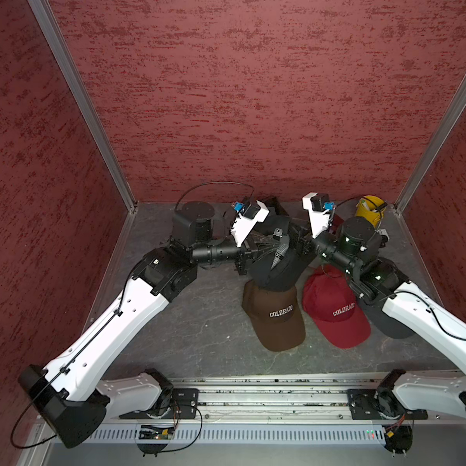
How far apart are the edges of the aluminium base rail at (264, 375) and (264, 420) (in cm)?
11.1
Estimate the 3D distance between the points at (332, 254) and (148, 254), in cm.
36.2
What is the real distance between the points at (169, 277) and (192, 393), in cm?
48.1
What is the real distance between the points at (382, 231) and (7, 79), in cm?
123.5
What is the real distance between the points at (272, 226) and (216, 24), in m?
0.559
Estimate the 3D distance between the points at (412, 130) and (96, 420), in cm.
118.0
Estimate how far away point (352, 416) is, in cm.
73.8
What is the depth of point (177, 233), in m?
0.482
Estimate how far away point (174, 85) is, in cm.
86.9
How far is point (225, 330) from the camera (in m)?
0.890
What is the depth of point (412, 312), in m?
0.480
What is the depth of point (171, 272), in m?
0.461
